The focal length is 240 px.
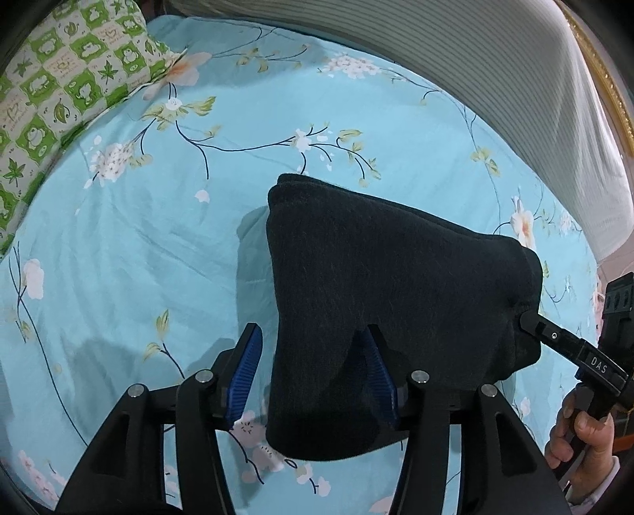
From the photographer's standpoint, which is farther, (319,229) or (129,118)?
(129,118)

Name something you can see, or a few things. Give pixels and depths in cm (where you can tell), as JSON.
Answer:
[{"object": "light blue floral bedsheet", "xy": [139, 258], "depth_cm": 15.8}, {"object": "green-checked pillow", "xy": [60, 87]}, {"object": "striped grey bolster", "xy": [495, 71]}, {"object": "folded black pants", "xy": [396, 285], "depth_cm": 13.2}]

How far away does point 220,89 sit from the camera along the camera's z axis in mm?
212

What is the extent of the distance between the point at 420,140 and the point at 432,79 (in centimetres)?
16.8

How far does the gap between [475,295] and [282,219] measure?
14.4cm

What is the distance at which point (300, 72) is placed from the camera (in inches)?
9.63

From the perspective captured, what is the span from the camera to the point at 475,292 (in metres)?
0.148

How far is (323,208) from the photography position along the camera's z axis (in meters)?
0.133

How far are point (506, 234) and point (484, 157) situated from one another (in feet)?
0.432

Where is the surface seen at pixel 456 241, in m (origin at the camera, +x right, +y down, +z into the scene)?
(0.101, -0.016, 0.150)

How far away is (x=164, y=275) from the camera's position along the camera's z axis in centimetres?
16.3

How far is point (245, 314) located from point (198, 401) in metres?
0.115

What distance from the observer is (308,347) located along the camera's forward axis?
0.377 feet

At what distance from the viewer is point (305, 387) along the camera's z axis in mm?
109

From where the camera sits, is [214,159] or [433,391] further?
[214,159]

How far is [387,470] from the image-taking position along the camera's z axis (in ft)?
0.497

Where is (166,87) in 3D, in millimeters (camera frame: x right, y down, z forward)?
(-177, -215, 197)

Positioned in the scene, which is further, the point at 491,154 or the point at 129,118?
the point at 491,154
